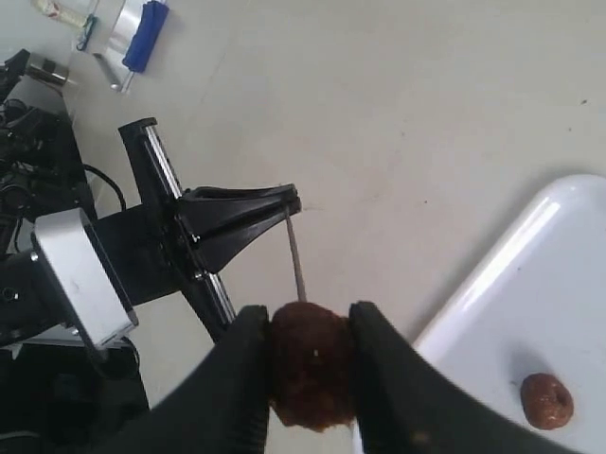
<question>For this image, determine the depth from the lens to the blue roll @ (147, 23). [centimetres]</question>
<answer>About 104.5 centimetres.</answer>
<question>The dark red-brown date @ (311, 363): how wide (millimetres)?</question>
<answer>About 18 millimetres.</answer>
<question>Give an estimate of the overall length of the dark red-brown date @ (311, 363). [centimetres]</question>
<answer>About 2.8 centimetres.</answer>
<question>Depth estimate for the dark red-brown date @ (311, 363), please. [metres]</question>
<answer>About 0.102 metres.</answer>
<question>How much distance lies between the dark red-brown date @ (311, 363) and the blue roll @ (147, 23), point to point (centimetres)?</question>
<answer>About 109.8 centimetres.</answer>
